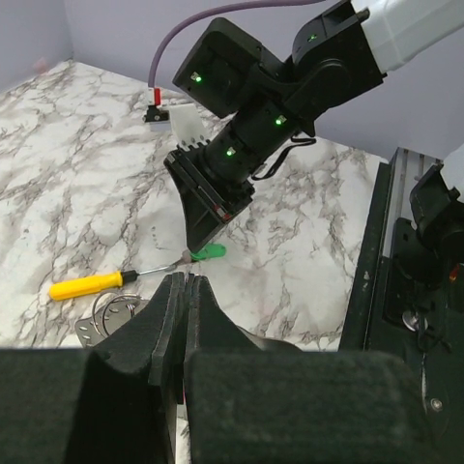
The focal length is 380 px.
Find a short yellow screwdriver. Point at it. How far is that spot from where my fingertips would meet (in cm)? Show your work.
Where the fingertips would meet: pixel (188, 284), depth ≈ 14.9 cm
Short yellow screwdriver: pixel (87, 285), depth ≈ 43.3 cm
Forward = object depth - fingertip depth = 43.3 - 14.9 = 28.4 cm
Right of the fingertips ≈ -12.8 cm
Down from the fingertips ≈ 3.7 cm
Straight-line distance = sqrt(forward^2 + right^2 + down^2) = sqrt(28.4^2 + (-12.8)^2 + 3.7^2) = 31.4 cm
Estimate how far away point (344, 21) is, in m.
0.294
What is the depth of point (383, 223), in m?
0.580
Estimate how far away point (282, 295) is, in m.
0.470
